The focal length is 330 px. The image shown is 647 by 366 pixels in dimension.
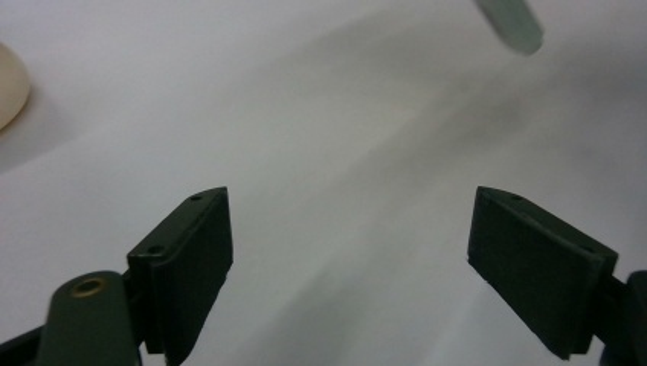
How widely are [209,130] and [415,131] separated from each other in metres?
0.127

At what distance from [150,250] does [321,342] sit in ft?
0.281

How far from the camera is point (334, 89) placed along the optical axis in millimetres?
232

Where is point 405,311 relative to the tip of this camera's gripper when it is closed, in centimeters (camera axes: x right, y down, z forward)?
(2.4, 4.7, 2.4)

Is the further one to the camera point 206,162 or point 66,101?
point 66,101

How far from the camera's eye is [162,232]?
0.072m

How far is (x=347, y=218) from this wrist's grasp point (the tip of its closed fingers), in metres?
0.053

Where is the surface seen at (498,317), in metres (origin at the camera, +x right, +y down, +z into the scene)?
(0.073, 0.057, 0.137)

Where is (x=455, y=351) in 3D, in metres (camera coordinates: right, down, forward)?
(0.052, 0.066, 0.128)

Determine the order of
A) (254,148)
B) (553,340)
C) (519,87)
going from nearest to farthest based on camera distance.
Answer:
(553,340) → (254,148) → (519,87)

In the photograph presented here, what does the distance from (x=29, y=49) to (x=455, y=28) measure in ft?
1.145

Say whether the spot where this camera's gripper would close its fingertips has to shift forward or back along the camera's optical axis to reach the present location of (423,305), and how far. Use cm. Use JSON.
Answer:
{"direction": "forward", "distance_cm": 2.6}

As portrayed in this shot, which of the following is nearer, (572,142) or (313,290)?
(313,290)

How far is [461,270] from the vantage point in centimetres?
14.9

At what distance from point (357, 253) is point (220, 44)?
0.675 ft

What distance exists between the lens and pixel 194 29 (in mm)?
277

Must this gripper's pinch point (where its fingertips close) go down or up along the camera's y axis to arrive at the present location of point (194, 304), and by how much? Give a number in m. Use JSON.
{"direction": "down", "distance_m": 0.020}

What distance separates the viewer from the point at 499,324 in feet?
0.443

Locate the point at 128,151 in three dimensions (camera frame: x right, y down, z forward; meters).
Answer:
(-0.109, -0.017, 0.186)

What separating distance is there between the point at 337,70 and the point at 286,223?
0.138 m

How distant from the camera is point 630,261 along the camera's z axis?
0.514 feet

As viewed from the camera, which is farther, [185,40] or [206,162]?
[185,40]

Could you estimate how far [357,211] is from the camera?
0.168m

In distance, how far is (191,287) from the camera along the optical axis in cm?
7.1

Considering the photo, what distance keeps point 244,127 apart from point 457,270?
0.466ft

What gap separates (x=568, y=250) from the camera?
0.065 metres

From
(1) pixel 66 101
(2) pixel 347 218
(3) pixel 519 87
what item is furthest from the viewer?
(3) pixel 519 87
